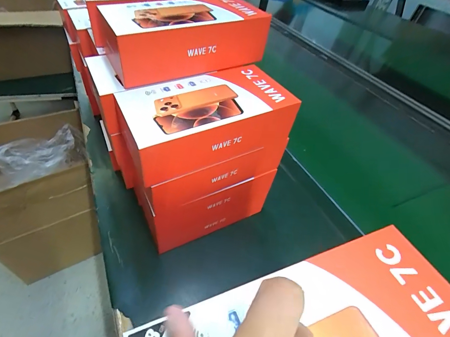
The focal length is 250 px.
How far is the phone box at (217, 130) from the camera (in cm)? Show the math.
Endpoints: (129, 153), (297, 98)
True span ≈ 19.9 cm
Span in pixels = √((297 - 129)² + (153 - 98)²) = 177 px
Depth = focal length · true span / span in pixels = 250 · 19.9 / 177 = 28.1 cm
